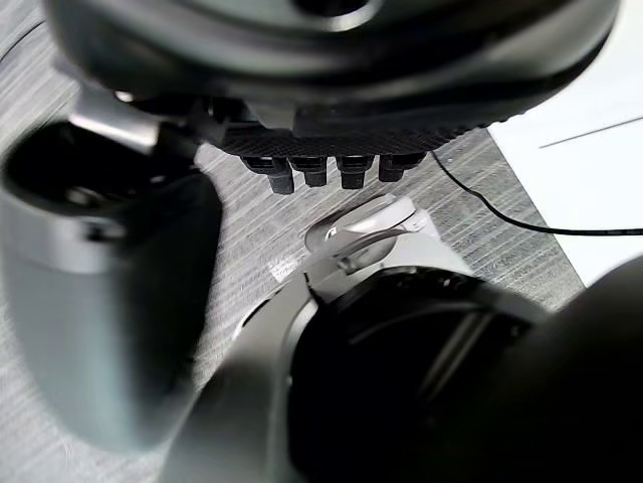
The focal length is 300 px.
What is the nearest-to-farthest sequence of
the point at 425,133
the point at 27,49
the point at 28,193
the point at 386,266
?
1. the point at 28,193
2. the point at 425,133
3. the point at 386,266
4. the point at 27,49

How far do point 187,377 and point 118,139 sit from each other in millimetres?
42

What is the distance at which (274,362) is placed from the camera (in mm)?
84

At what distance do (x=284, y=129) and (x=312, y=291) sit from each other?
67 millimetres

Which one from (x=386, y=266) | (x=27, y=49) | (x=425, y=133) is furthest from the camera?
(x=27, y=49)

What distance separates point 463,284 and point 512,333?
0.027m

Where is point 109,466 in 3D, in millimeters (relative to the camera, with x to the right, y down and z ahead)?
(-554, 557, 761)

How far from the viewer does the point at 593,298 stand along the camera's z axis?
75mm

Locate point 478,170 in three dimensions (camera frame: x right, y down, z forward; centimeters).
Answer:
(29.7, -14.9, 59.1)

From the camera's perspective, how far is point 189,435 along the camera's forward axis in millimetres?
73

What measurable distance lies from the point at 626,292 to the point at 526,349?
0.026 m

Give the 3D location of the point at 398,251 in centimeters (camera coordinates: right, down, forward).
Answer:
(3.8, 0.2, 16.1)

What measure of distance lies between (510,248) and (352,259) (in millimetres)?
587

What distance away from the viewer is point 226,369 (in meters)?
0.088

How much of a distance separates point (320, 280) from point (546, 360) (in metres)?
0.088

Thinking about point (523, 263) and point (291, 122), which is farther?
point (523, 263)

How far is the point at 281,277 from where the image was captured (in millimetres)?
637

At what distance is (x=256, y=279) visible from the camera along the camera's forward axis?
2.102ft

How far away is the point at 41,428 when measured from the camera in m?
0.745

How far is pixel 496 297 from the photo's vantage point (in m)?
0.099

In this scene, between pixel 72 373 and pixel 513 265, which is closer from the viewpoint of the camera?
pixel 72 373

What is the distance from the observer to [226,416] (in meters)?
0.076

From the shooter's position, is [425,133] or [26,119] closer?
[425,133]
